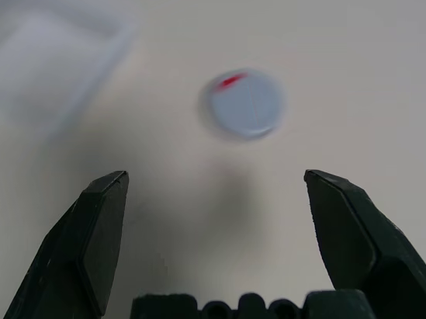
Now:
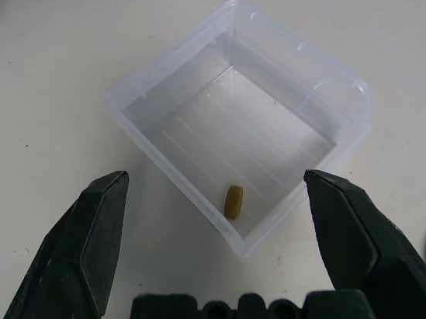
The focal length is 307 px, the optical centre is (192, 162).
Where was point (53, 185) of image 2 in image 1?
out of view
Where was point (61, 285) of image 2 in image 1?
on the gripper
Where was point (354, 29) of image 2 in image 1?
out of view
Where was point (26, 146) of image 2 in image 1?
out of view
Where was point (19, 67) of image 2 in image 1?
out of view
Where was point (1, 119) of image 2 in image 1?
out of view
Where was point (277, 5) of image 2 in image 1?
out of view
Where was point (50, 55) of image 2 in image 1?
out of view
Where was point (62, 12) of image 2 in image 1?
out of view
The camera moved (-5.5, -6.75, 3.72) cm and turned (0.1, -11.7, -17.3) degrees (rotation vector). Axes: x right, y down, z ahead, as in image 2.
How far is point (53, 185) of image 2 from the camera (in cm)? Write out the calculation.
In image 1: out of view, so can't triangulate
Estimated depth ≈ 19.2 cm
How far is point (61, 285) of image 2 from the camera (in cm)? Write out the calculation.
In image 1: it moves with the camera, so can't triangulate
Estimated depth ≈ 7.2 cm
